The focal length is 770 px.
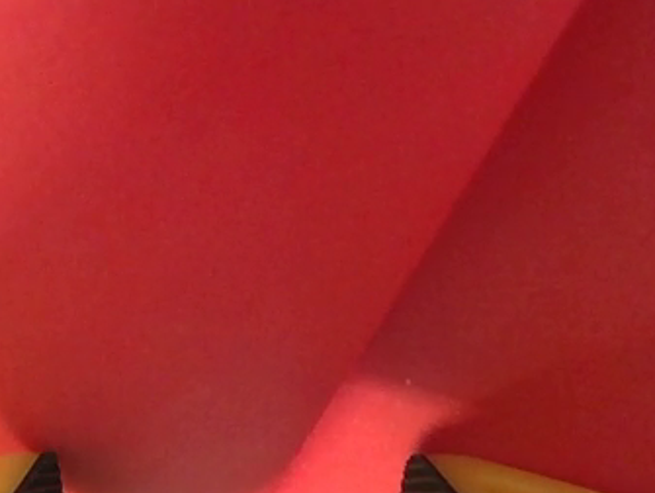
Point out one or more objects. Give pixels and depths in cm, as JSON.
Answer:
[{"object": "red paper", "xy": [350, 81], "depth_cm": 7.0}]

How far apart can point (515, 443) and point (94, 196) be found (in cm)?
5.2

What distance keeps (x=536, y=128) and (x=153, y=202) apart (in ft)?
0.124

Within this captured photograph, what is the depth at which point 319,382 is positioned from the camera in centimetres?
8.6

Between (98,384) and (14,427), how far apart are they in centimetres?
1.6

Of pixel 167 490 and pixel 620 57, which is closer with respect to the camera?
pixel 620 57

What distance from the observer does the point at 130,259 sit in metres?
0.081

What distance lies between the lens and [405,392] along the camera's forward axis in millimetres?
89

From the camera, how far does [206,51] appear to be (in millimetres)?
70

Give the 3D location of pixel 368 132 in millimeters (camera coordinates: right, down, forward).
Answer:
(4, -11, 72)

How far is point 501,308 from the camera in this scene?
3.16 inches

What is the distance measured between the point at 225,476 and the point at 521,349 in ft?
0.124

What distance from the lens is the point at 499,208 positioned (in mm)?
76

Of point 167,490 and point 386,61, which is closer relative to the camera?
point 386,61

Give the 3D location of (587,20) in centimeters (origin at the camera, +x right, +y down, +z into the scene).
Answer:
(2.2, -1.9, 6.7)

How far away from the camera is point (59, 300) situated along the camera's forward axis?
8.5 cm

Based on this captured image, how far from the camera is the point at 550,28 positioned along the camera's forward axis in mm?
68
